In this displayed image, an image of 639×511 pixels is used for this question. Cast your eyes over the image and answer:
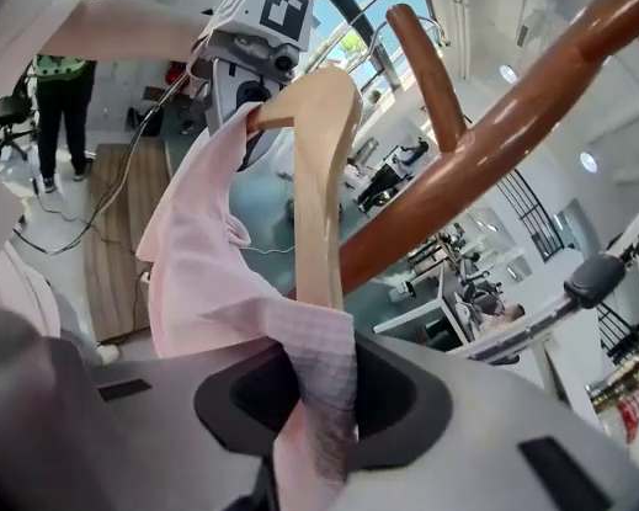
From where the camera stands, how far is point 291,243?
1.740 meters

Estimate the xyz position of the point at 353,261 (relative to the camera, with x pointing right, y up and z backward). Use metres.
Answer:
(0.021, -0.004, -0.114)

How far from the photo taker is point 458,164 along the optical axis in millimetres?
68

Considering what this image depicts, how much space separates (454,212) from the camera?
78 millimetres

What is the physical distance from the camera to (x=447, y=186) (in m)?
0.073

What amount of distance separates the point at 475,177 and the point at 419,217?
3.4cm

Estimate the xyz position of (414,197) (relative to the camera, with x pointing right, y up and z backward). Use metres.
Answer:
(0.049, 0.029, -0.085)

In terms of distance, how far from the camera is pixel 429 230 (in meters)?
0.088

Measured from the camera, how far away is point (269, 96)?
15.1 centimetres

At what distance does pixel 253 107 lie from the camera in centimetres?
11.8

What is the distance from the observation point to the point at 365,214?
311.7cm

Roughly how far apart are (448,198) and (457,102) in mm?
50

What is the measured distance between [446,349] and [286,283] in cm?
191.4

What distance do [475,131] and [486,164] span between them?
0.017 meters

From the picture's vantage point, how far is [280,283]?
1.454m

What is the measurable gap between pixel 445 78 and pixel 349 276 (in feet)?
0.409

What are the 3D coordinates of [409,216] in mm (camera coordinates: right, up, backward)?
(46, 20, -88)
